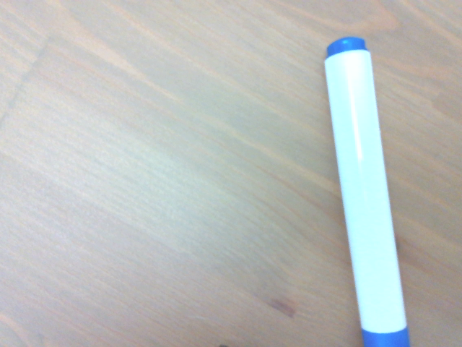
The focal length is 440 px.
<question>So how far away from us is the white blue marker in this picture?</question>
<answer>14.2 centimetres</answer>
